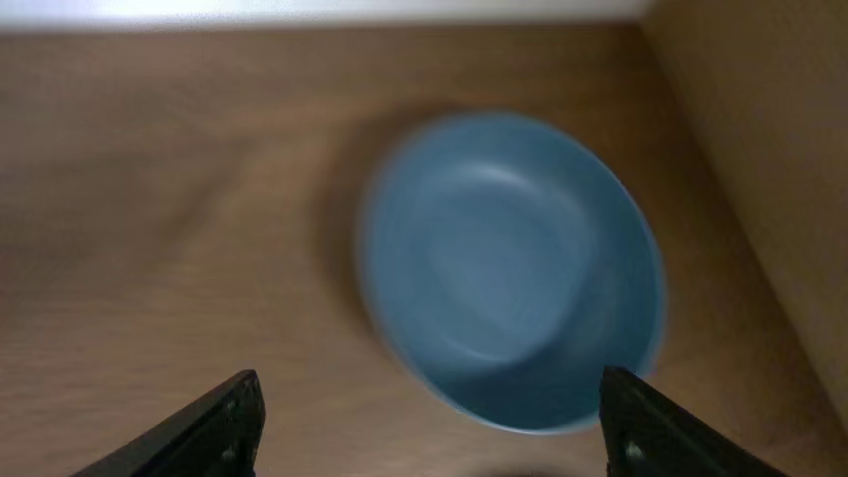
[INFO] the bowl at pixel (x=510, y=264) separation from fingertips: 22.5 cm
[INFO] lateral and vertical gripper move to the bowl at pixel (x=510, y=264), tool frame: right 6.4 cm; down 7.5 cm
